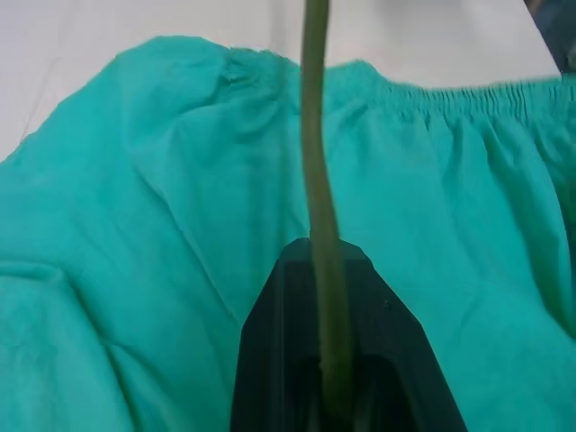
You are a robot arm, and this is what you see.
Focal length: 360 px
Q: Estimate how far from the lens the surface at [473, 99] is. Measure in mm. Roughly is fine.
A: 206 mm
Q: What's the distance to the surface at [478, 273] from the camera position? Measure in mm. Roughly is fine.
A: 158 mm
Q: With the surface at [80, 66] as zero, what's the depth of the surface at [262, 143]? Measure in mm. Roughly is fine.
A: -107 mm
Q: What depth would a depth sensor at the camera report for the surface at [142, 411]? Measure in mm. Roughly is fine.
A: 131 mm
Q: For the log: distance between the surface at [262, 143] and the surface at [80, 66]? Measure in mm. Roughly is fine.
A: 208 mm
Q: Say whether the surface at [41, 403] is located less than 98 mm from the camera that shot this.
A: no
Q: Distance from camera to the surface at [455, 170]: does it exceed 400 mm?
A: no
